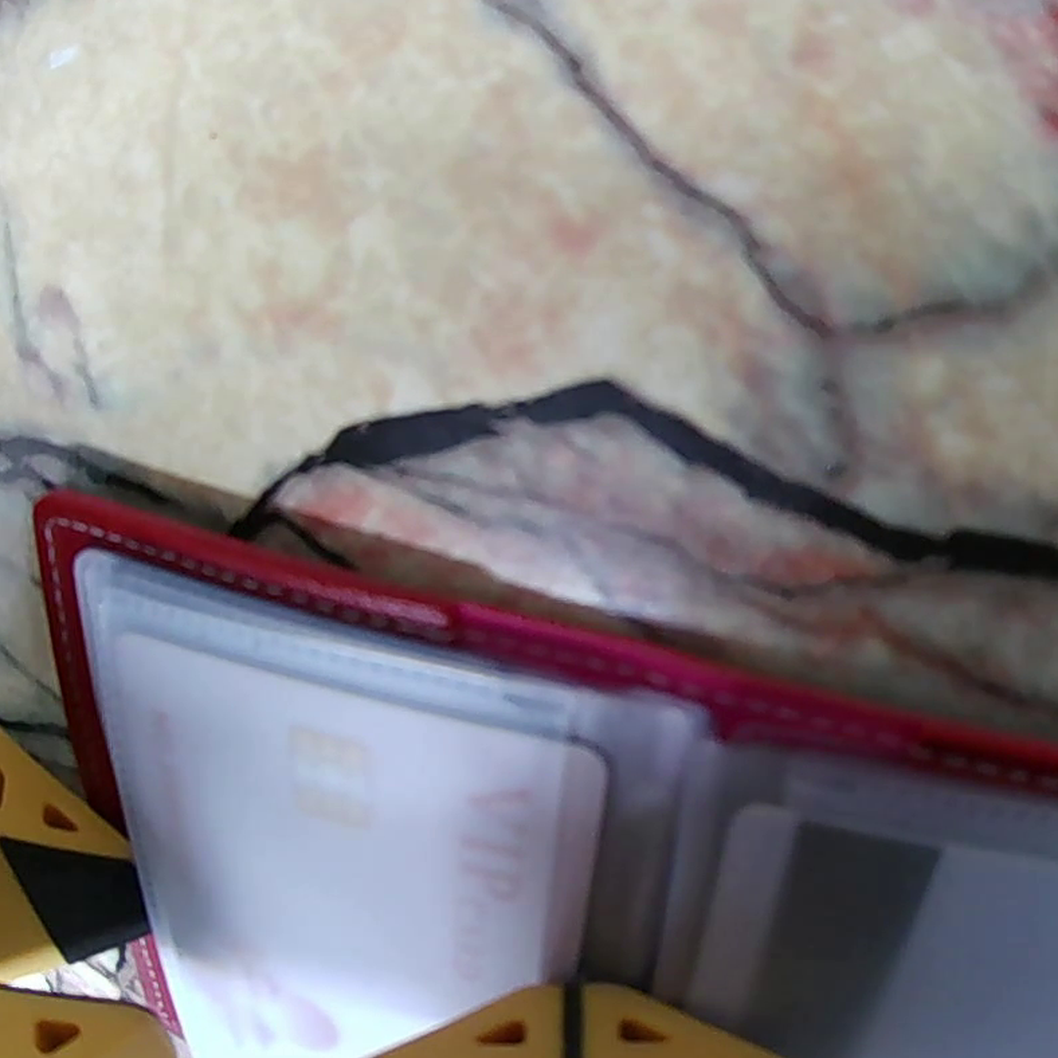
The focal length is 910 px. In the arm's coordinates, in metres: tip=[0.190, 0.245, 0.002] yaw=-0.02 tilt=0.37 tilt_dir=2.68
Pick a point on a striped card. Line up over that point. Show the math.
Striped card: at (849, 923)
Where the gripper would land: (607, 937)
Offset right in the picture ≈ 0.026 m
Offset up in the picture ≈ 0.016 m
Picture right, in the arm's axes = (cos(yaw), sin(yaw)) = (cos(-0.02), sin(-0.02)) = (1.000, -0.020)
Picture up, in the arm's axes = (-sin(yaw), cos(yaw)) = (0.020, 1.000)
Move = offset right × picture right + offset up × picture up = 0.026 × (1.000, -0.020) + 0.016 × (0.020, 1.000) = (0.026, 0.015) m
New position = tip + move = (0.190, 0.245) + (0.026, 0.015) = (0.216, 0.260) m
Length of the move = √(0.026² + 0.015²) = 0.030 m
Lined up before moving (within 0.02 m)? 0.030 ≥ 0.02, so no
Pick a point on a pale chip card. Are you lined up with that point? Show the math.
Pale chip card: at (368, 854)
Where the gripper would land: (607, 937)
Offset right in the picture ≈ -0.023 m
Offset up in the picture ≈ 0.013 m
Picture right, in the arm's axes = (cos(yaw), sin(yaw)) = (cos(-0.02), sin(-0.02)) = (1.000, -0.020)
Picture up, in the arm's axes = (-sin(yaw), cos(yaw)) = (0.020, 1.000)
Move = offset right × picture right + offset up × picture up = -0.023 × (1.000, -0.020) + 0.013 × (0.020, 1.000) = (-0.023, 0.013) m
New position = tip + move = (0.190, 0.245) + (-0.023, 0.013) = (0.167, 0.258) m
Length of the move = √((-0.023)² + 0.013²) = 0.026 m
Lined up (within 0.02 m)? 0.026 ≥ 0.02, so no
